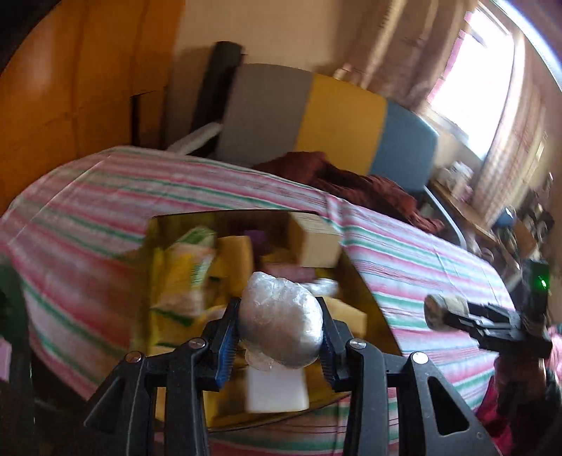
Input: Roughly how far is the surface at (x=111, y=257) from the surface at (x=430, y=146) in the actual scene?
Output: about 53.6 inches
Input: Roughly how far is the surface at (x=298, y=188) from the surface at (x=240, y=139) in the actual scene?
Output: about 23.7 inches
Input: Roughly how far is the surface at (x=324, y=226) from the surface at (x=175, y=322) in the actual scene?
Output: about 9.1 inches
Input: Estimate the camera's range to the surface at (x=324, y=226).
Output: about 11.9 inches
Input: Verify: the surface at (x=240, y=139) has smaller depth from the camera than the surface at (x=175, y=322). Yes or no?
Output: no
Input: Estimate the distance between the camera and the surface at (x=392, y=146).
Output: about 34.7 inches
